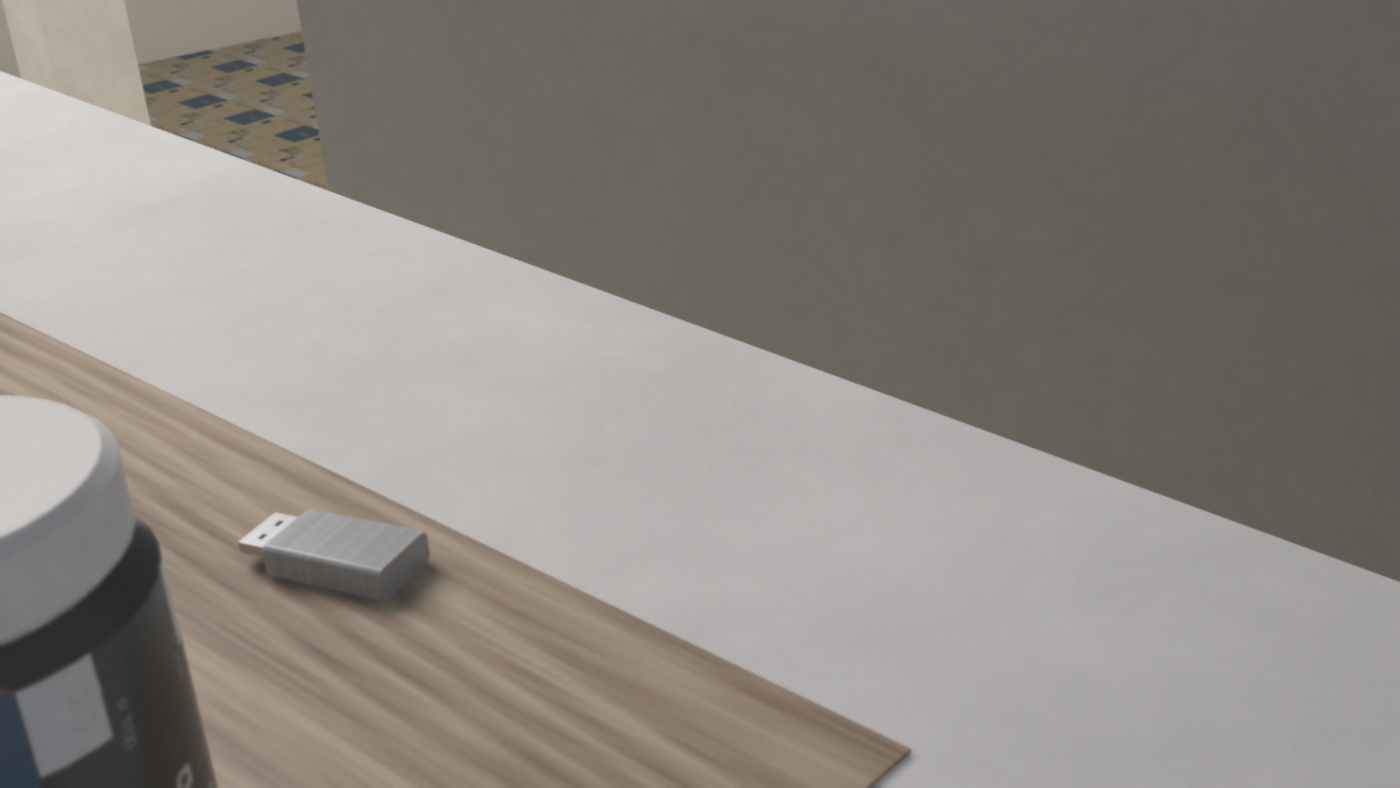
1. 6 inches — is point (310,512) closer than that to the camera? (yes/no)
no
2. Depth estimate for the plug seen at (338,552), please.
15.0 inches
3. what depth is point (378,576) at
14.7 inches
4. Is the gap between the camera and point (1026,623) smaller than 30 inches? (yes/no)
yes
5. Point (641,753) is further than point (115,601) by how much?
3.5 inches
6. What distance separates point (766,113) from the camera?
30.8 inches
